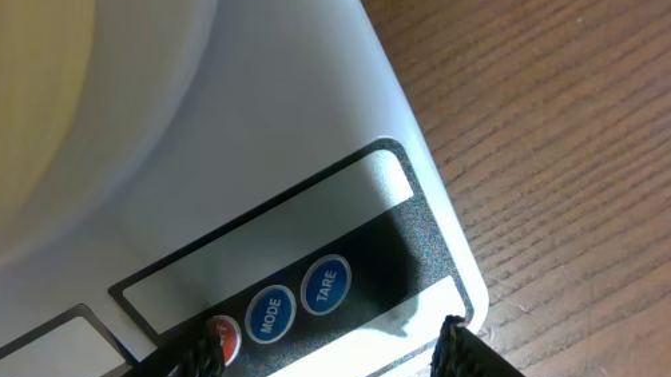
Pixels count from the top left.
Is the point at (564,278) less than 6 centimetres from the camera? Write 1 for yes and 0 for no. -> 0
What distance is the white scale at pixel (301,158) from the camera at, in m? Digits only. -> 0.089
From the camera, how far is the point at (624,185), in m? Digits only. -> 0.127
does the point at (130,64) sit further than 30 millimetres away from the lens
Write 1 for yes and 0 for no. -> 1
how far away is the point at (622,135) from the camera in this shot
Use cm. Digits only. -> 12.4
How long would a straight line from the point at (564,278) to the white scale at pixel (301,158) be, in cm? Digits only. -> 9.3
